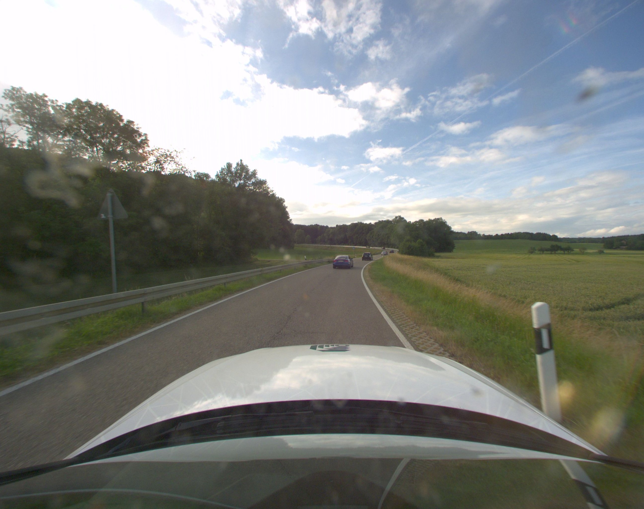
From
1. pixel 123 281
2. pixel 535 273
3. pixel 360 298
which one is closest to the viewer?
pixel 360 298

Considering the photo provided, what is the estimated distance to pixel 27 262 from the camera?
25860mm

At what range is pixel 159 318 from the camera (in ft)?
18.3

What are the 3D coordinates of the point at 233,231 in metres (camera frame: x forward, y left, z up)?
(43.28, 16.66, 3.86)

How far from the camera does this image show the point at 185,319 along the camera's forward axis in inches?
217

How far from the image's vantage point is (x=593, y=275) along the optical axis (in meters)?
31.3

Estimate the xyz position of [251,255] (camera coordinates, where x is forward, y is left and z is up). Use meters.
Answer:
(45.50, 14.24, -0.54)

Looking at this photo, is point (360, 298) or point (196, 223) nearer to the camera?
point (360, 298)

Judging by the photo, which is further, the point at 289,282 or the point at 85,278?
the point at 85,278

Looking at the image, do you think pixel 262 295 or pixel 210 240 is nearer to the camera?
pixel 262 295

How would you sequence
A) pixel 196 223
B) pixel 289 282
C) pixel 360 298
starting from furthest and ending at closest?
pixel 196 223 > pixel 289 282 > pixel 360 298

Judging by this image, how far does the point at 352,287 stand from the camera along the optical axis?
1121 cm

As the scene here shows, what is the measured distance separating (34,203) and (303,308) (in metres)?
41.0

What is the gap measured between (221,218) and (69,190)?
19.3m

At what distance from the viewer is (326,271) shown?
784 inches

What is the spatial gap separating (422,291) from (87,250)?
35.7m

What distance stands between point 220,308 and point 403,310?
500cm

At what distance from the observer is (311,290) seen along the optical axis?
986 cm

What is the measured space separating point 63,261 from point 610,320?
49.1 metres

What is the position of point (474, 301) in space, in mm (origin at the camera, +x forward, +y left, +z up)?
(6583, -4036, -1305)

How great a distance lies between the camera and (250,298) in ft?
26.5

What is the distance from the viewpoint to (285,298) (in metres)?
8.13

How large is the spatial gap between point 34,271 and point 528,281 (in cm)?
5416
